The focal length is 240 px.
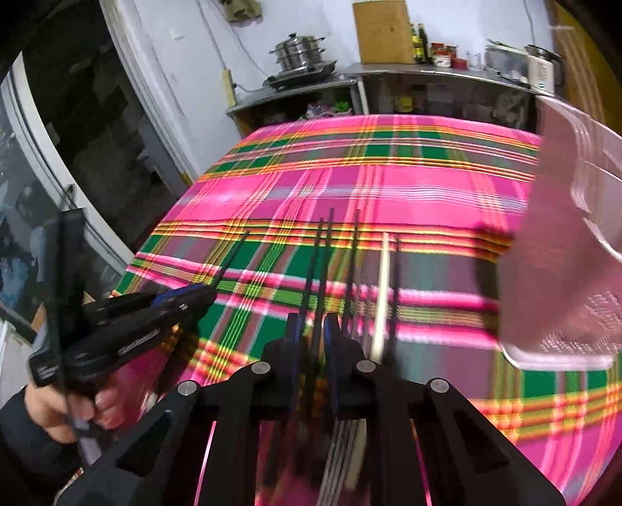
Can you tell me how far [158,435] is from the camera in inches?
1.81

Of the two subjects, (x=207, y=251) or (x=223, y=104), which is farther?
(x=223, y=104)

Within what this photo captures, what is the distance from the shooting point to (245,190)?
0.327 metres

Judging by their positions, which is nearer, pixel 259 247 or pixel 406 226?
pixel 406 226

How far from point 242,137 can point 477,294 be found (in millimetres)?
1473

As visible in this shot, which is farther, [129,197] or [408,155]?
[129,197]

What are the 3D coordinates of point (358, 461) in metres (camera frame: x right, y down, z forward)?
(0.029, 0.117, 0.102)

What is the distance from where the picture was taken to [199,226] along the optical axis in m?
0.302

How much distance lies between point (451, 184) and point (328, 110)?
1032mm

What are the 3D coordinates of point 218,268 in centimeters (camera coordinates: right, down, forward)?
(-9.5, 0.7, 23.8)

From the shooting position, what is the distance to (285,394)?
0.071m

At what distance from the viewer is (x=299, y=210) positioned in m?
0.258

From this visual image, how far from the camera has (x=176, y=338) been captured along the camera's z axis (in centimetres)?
19.7

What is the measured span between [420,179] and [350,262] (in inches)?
5.49

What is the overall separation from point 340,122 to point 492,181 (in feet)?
1.074

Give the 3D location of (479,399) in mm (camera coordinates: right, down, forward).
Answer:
(106, 85, 102)

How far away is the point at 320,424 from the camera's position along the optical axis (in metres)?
0.125

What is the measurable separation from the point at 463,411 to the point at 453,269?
0.137 m

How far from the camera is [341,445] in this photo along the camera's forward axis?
0.366ft

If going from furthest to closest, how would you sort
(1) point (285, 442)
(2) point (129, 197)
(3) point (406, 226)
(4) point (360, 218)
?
(2) point (129, 197) → (4) point (360, 218) → (3) point (406, 226) → (1) point (285, 442)

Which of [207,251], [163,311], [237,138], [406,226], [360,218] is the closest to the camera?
[163,311]

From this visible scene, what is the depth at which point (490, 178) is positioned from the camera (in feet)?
0.709

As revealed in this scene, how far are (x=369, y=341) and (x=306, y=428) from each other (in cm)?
7.2
